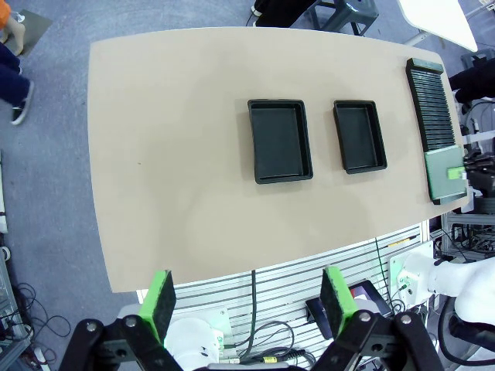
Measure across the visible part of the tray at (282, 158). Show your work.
Actual span ~ 12.8 cm
Opposite edges: (253, 142), (307, 137)
Span in the image = sqrt((307 - 253)**2 + (142 - 137)**2) = 54 px
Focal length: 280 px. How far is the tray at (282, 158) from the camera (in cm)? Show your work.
Distance = focal length * actual span / span in the image = 280 * 12.8 / 54 = 66.4 cm
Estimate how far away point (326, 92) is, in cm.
68.2
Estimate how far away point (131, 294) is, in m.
1.358
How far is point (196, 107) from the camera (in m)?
0.601
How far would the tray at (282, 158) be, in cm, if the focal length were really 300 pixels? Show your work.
Distance = focal length * actual span / span in the image = 300 * 12.8 / 54 = 71.1 cm
